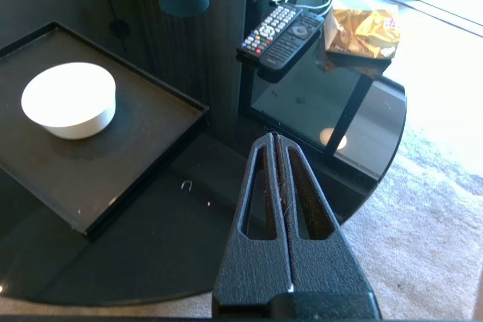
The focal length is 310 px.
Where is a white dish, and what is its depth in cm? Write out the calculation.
Location: (68, 101)
Endpoints: (21, 101), (115, 101)
Apparent size = 115 - 21 = 94 px
Actual size ~ 12.1 cm
Distance = focal length * actual size / apparent size = 310 * 12.1 / 94 = 39.9 cm
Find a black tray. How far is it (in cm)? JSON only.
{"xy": [78, 174], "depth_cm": 41.1}
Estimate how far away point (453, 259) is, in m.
0.876
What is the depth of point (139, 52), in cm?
55.7
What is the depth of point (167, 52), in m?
0.563
